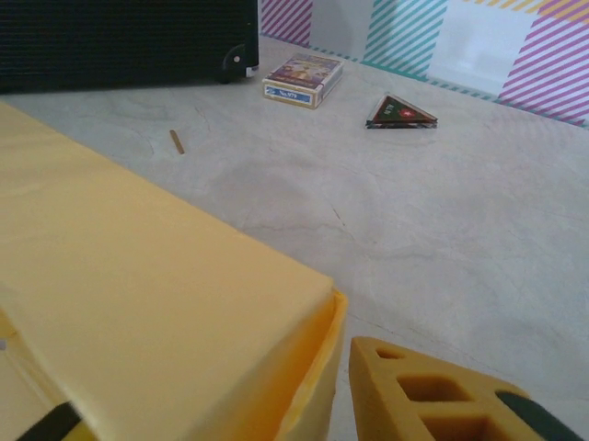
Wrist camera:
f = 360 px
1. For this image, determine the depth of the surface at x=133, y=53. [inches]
Maybe 13.8 in.
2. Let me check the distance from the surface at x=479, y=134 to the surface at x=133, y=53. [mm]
Around 342 mm, point to point.
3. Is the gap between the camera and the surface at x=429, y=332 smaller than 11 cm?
No
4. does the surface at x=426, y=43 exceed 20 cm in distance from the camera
Yes
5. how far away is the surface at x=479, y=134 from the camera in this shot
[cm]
Looks like 33.9 cm.
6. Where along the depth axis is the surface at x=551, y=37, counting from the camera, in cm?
Roughly 35.9 cm.
